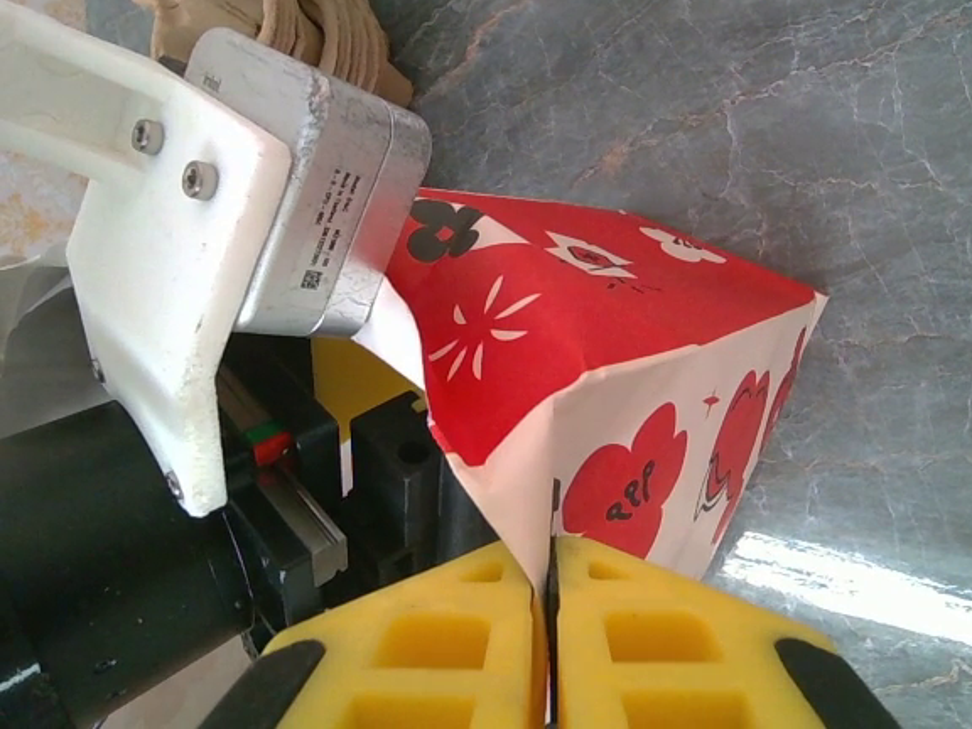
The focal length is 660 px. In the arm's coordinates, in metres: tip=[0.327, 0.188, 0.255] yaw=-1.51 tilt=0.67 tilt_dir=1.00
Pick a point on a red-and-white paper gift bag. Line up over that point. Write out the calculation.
Red-and-white paper gift bag: pixel (601, 358)
Spot straight below the gripper: (640, 502)
Offset right in the picture ≈ 0.003 m
Offset up in the picture ≈ 0.029 m
Picture right, in the arm's axes = (cos(yaw), sin(yaw)) = (cos(-1.51), sin(-1.51)) = (0.061, -0.998)
Picture up, in the arm's axes = (-sin(yaw), cos(yaw)) = (0.998, 0.061)
Move = offset right × picture right + offset up × picture up = 0.003 × (0.061, -0.998) + 0.029 × (0.998, 0.061) = (0.029, -0.001) m
Target = tip + move = (0.327, 0.188) + (0.029, -0.001) = (0.356, 0.187) m
Length of the move = √(0.029² + (-0.001)²) = 0.029 m
Already lined up (within 0.02 m)? 0.029 ≥ 0.02, so no
